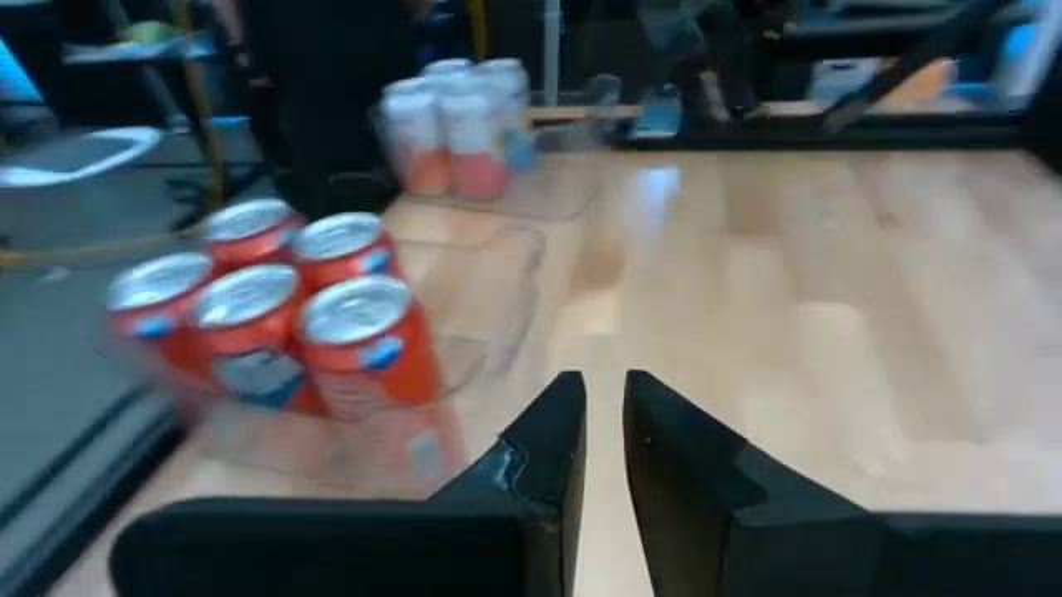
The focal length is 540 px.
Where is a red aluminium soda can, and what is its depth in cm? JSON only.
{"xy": [367, 339], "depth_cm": 25.6}
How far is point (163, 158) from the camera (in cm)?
316.7
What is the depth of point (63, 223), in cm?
276.1
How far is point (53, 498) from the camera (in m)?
0.334
